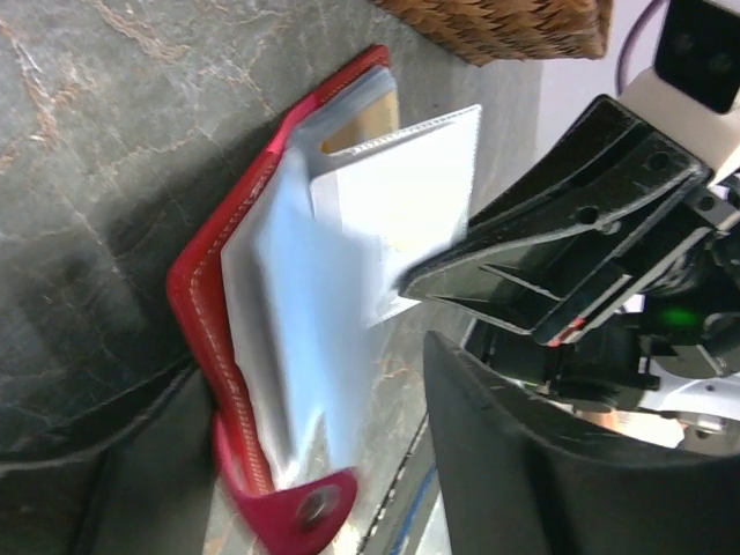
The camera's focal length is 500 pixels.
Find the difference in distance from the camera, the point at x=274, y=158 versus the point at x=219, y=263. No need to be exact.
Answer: Approx. 3 centimeters.
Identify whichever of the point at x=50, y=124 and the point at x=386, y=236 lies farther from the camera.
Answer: The point at x=386, y=236.
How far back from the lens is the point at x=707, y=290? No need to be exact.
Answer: Approx. 31 centimeters.
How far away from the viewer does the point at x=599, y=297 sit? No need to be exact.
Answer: Approx. 23 centimeters.
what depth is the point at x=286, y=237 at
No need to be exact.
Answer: Approx. 13 centimeters.
